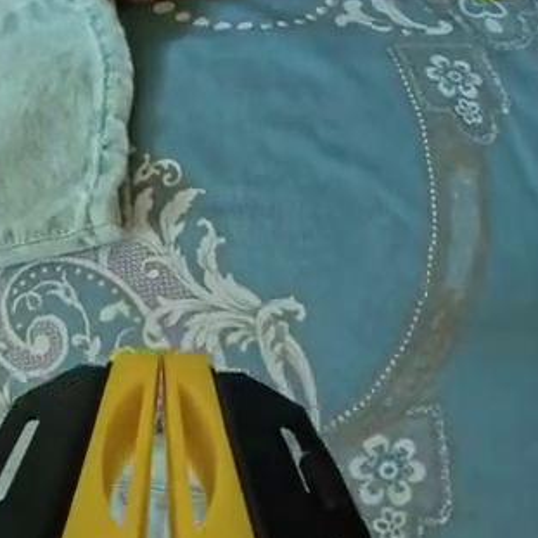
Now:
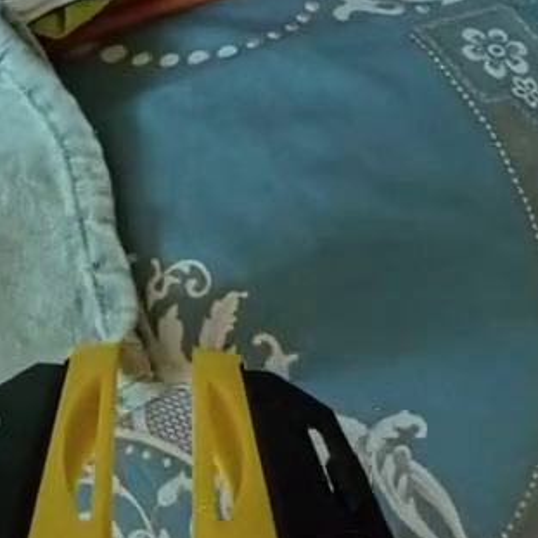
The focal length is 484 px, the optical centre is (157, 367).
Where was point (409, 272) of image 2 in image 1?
[322, 206]
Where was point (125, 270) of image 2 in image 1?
[124, 153]
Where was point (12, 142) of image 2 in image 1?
[70, 49]
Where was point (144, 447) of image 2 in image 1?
[101, 277]
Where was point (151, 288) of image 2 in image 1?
[139, 171]
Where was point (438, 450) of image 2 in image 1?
[310, 334]
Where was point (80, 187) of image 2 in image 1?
[110, 92]
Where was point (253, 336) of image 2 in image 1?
[198, 219]
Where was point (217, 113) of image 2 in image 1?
[222, 67]
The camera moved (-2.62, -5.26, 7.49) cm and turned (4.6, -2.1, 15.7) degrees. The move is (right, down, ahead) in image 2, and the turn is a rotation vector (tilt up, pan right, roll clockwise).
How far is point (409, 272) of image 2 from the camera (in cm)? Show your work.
In image 1: (322, 206)
Lens distortion: too large to triangulate
Depth ≈ 17.9 cm
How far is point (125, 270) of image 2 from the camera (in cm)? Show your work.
In image 1: (124, 153)
Lens distortion: too large to triangulate
Depth ≈ 20.1 cm
